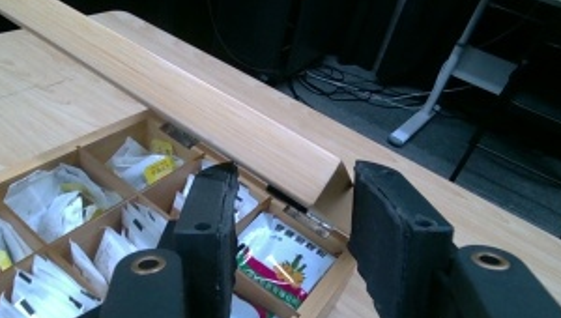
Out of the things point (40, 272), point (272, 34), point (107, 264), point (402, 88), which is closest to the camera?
point (40, 272)

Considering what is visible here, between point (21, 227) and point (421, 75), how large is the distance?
240.0cm

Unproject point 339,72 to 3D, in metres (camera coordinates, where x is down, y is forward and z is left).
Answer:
(-0.498, 2.358, -0.335)

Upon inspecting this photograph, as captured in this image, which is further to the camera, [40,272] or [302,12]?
[302,12]

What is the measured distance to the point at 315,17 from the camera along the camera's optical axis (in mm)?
2040

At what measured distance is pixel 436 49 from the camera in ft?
7.514

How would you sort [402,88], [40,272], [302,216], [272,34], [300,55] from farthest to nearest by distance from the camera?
[402,88], [300,55], [272,34], [302,216], [40,272]

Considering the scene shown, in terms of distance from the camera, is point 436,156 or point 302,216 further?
point 436,156

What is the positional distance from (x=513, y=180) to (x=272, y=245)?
6.308 ft

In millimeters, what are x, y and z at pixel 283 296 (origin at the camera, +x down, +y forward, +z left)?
(87, 255, -2)

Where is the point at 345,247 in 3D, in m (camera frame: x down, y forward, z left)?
(0.064, 0.293, -0.046)

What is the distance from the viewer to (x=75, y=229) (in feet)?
0.818

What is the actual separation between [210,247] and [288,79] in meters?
2.110

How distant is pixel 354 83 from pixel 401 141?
1.785ft

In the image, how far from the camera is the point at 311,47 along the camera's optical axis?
218.6cm

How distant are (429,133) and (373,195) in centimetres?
207.9

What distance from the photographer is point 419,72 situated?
237.4cm

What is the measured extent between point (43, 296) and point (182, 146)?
0.164 m

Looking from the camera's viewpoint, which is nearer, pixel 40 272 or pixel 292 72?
pixel 40 272

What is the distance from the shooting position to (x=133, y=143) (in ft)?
1.125

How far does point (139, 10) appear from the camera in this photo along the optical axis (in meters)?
1.609

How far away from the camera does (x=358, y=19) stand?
92.03 inches

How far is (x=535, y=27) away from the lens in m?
1.801
